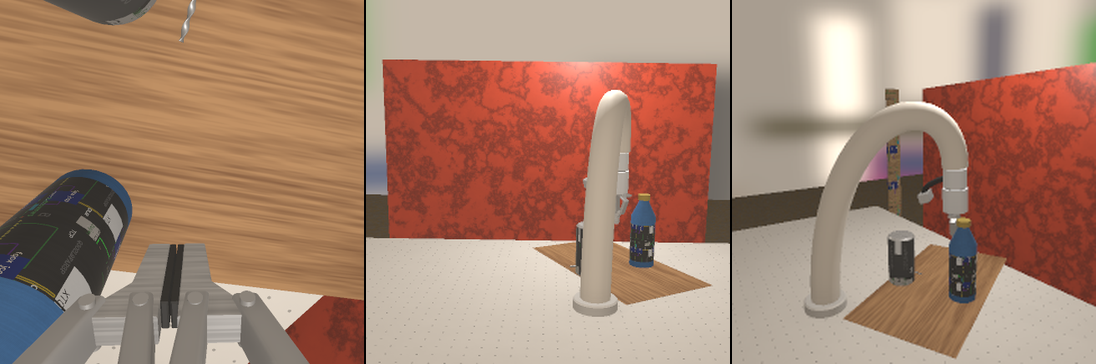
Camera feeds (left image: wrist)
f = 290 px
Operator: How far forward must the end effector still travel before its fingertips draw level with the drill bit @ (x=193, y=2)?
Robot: about 3.7 in
